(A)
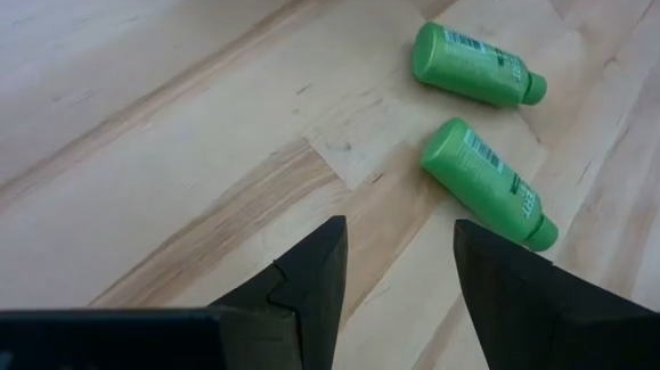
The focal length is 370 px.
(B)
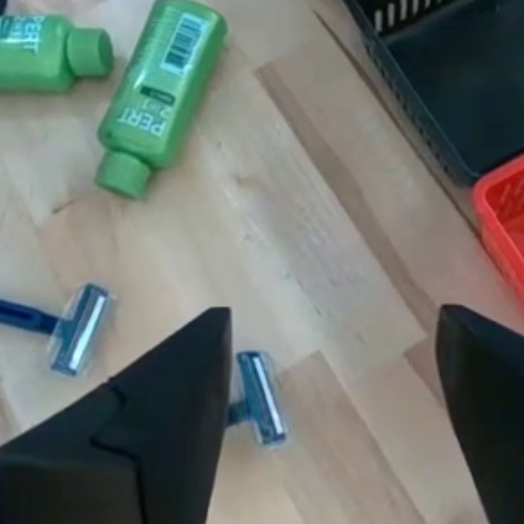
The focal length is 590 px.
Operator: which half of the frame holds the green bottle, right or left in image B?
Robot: left
